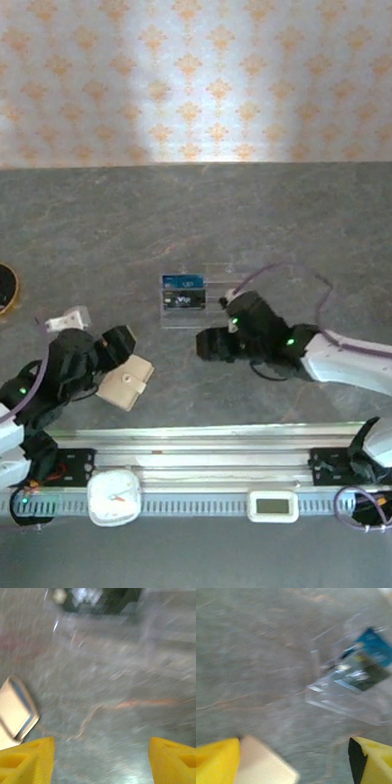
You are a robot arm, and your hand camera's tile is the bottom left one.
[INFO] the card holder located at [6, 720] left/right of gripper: Left
